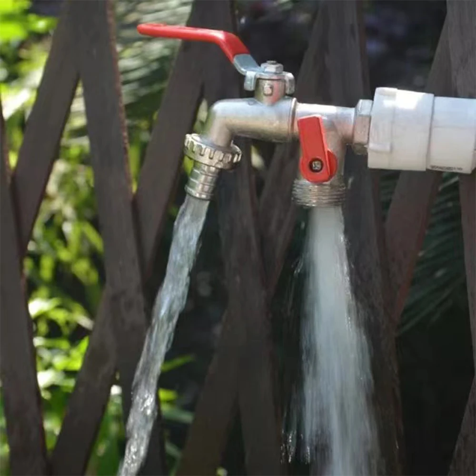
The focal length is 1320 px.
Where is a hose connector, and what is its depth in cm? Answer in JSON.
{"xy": [207, 164], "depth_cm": 66.5}
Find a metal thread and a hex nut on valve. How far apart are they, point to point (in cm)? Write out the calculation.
Metal thread: at (318, 193), depth: about 65.0 cm
Hex nut on valve: at (361, 126), depth: about 64.5 cm
Difference across the image: about 3.9 cm
Depth difference = 65.0 - 64.5 = 0.5 cm
Distance = sqrt(difference across the image^2 + depth difference^2) = sqrt(3.9^2 + 0.5^2) = 3.9 cm
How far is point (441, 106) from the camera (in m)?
0.636
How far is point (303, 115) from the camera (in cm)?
65.2
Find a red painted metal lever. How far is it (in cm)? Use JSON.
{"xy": [197, 35], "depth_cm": 66.8}
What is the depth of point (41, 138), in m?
0.818
